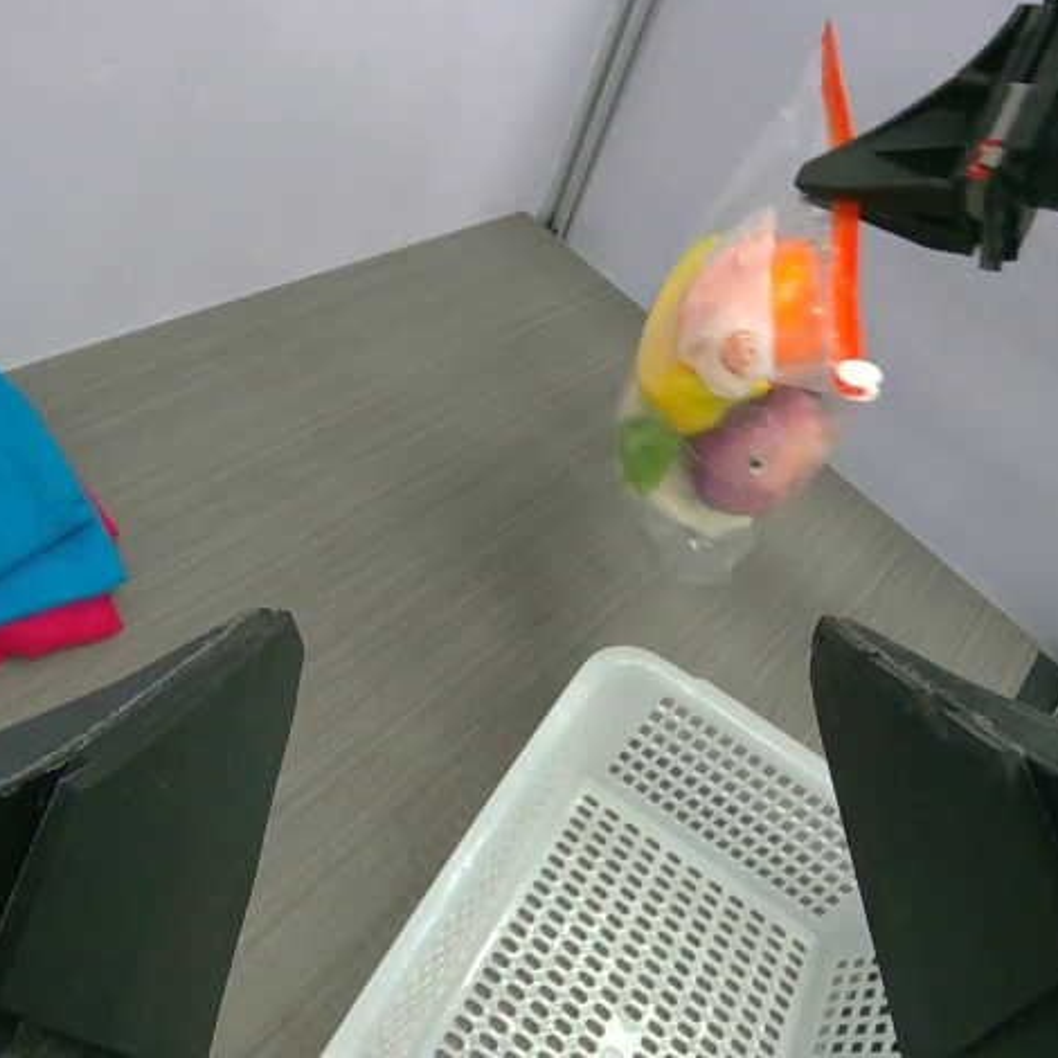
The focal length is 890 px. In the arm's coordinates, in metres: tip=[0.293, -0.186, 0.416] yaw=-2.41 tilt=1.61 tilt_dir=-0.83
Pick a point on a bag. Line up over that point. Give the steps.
Bag: at (752, 365)
Spot straight below the gripper: (345, 1032)
Error right in the image ~ 0.127 m
Error up in the image ~ 0.246 m
Image right, in the arm's axes = (cos(yaw), sin(yaw)) = (cos(-2.41), sin(-2.41)) = (-0.744, -0.668)
Image up, in the arm's axes = (-sin(yaw), cos(yaw)) = (0.668, -0.744)
Move = error right * image right + error up * image up = 0.127 * (-0.744, -0.668) + 0.246 * (0.668, -0.744) = (0.070, -0.268) m
Target = tip + move = (0.293, -0.186) + (0.070, -0.268) = (0.363, -0.454) m
Length of the move = sqrt(0.070**2 + (-0.268)**2) = 0.277 m
Already lined up (within 0.02 m)? 0.277 >= 0.02, so no
